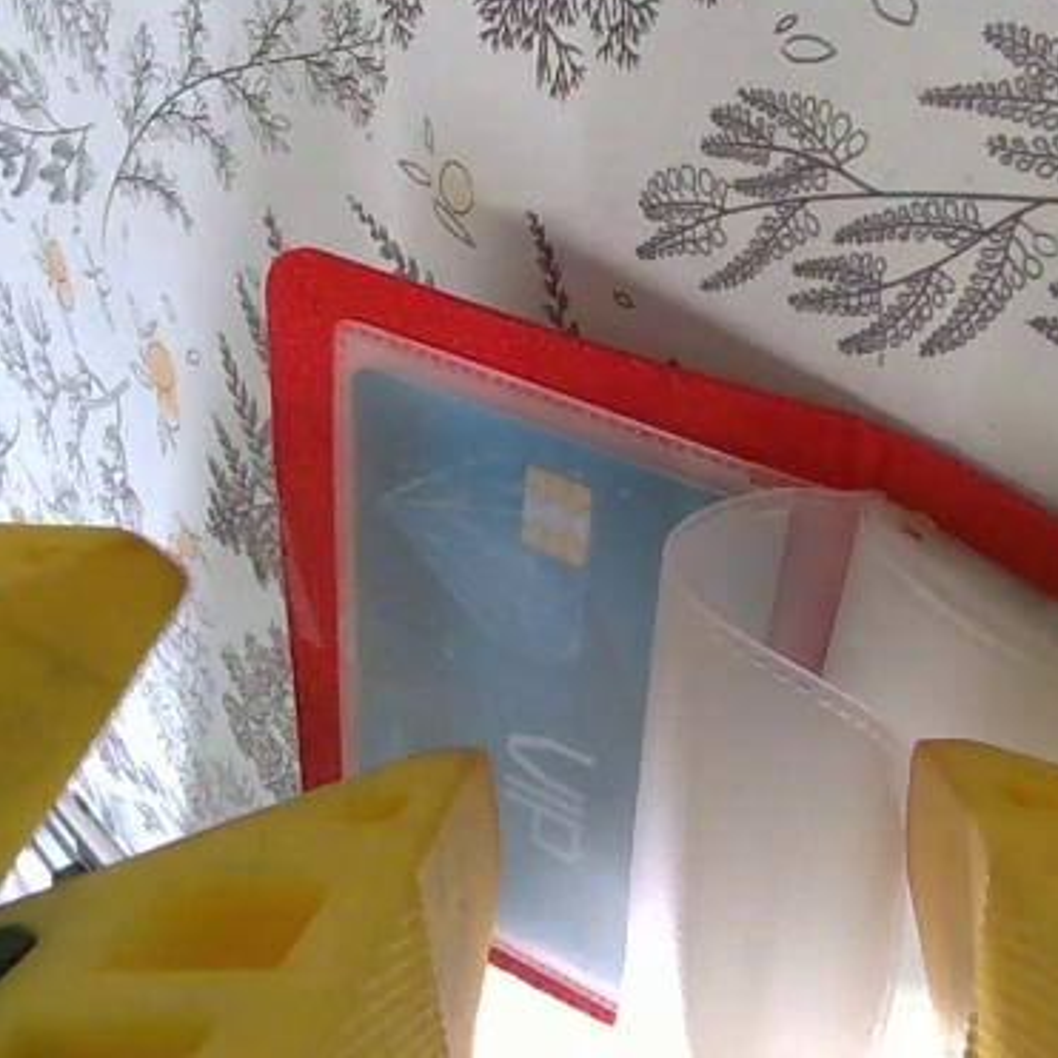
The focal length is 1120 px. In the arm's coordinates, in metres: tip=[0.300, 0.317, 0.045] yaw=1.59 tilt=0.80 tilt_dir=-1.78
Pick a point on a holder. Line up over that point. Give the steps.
Holder: pixel (968, 506)
Spot straight below the gripper: (808, 728)
Offset right in the picture ≈ 0.006 m
Offset up in the picture ≈ 0.019 m
Picture right, in the arm's axes = (cos(yaw), sin(yaw)) = (cos(1.59), sin(1.59)) = (-0.019, 1.000)
Picture up, in the arm's axes = (-sin(yaw), cos(yaw)) = (-1.000, -0.019)
Move = offset right · picture right + offset up · picture up = 0.006 · (-0.019, 1.000) + 0.019 · (-1.000, -0.019) = (-0.019, 0.006) m
Goal = tip + move = (0.300, 0.317) + (-0.019, 0.006) = (0.281, 0.323) m
Length of the move = √((-0.019)² + 0.006²) = 0.01992 m
Already lined up (within 0.02 m)? 0.01992 < 0.02, so yes
